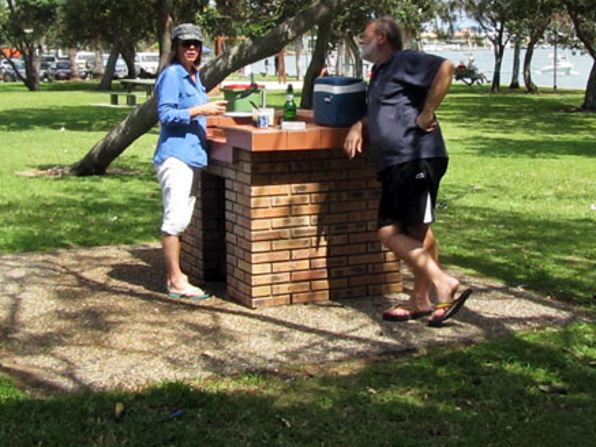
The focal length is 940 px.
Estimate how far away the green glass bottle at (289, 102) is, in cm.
604.3
